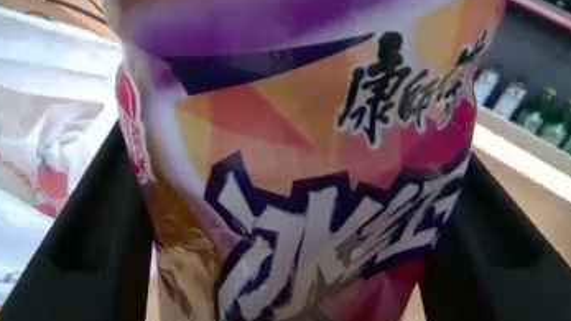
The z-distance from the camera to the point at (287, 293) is 8.6 centimeters.
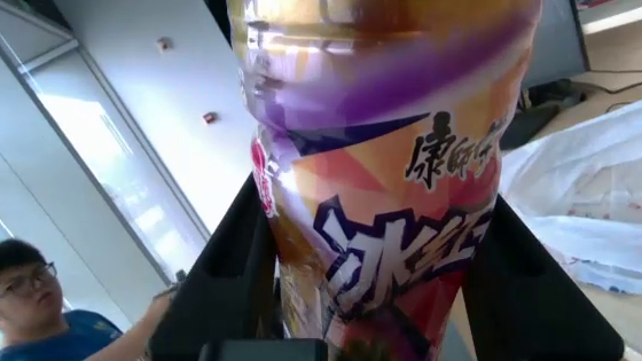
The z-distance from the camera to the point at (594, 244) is 36.1 centimeters.
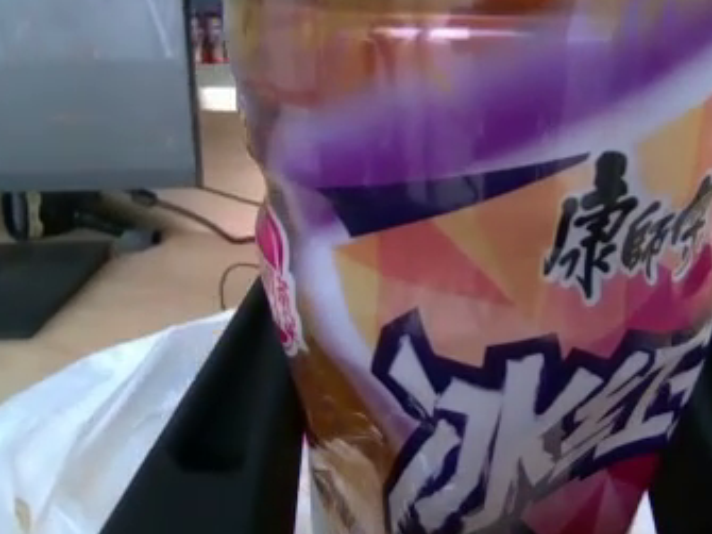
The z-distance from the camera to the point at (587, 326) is 7.0 centimeters.
